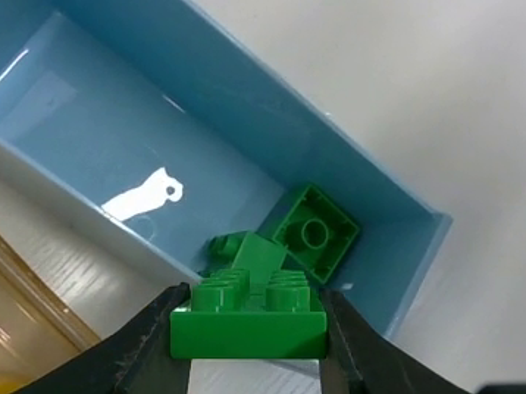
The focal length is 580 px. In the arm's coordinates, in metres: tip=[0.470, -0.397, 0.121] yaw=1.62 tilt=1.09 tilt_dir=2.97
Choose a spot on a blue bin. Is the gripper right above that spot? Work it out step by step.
Blue bin: pixel (80, 78)
Spot straight below the gripper: (254, 301)
Offset right in the image ~ -0.041 m
Offset up in the image ~ 0.093 m
Image right, in the arm's axes = (cos(yaw), sin(yaw)) = (cos(1.62), sin(1.62)) = (-0.049, 0.999)
Image up, in the arm's axes = (-sin(yaw), cos(yaw)) = (-0.999, -0.049)
Move = offset right * image right + offset up * image up = -0.041 * (-0.049, 0.999) + 0.093 * (-0.999, -0.049) = (-0.091, -0.046) m
New position = tip + move = (0.470, -0.397) + (-0.091, -0.046) = (0.379, -0.443) m
Length of the move = sqrt((-0.091)**2 + (-0.046)**2) = 0.102 m
Lined up (within 0.02 m)? 0.102 >= 0.02, so no
